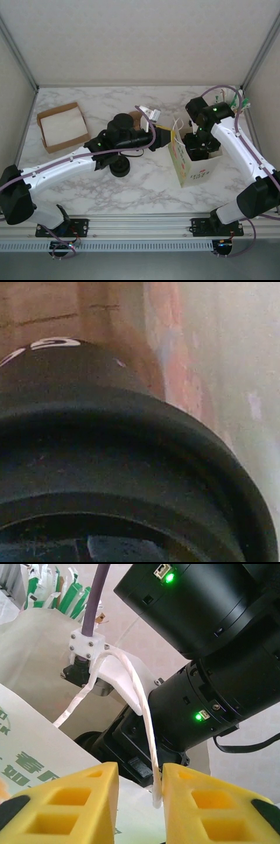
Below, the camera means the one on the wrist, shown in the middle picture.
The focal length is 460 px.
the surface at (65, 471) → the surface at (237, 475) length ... 3 cm
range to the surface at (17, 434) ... 8 cm
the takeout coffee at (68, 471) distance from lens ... 7 cm
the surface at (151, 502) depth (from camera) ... 7 cm
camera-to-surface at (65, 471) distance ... 7 cm
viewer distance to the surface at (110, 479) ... 7 cm
